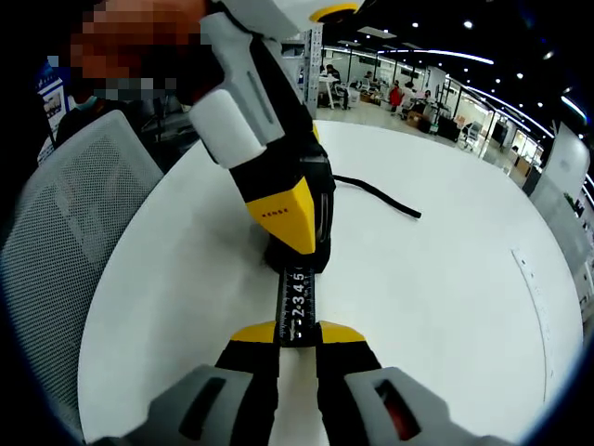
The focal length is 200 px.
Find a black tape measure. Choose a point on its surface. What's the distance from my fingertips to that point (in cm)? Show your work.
Where the fingertips would meet: at (306, 319), depth ≈ 12.5 cm
Black tape measure: at (295, 307), depth ≈ 12.2 cm
Forward = object depth - fingertip depth = 12.2 - 12.5 = -0.3 cm
Right of the fingertips ≈ -0.7 cm
Down from the fingertips ≈ -1.1 cm
Distance = sqrt(forward^2 + right^2 + down^2) = sqrt((-0.3)^2 + (-0.7)^2 + (-1.1)^2) = 1.3 cm
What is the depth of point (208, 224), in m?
0.193
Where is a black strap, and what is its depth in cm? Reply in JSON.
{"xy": [366, 186], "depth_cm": 24.3}
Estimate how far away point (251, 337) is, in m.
0.084
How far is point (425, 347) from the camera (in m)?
0.112
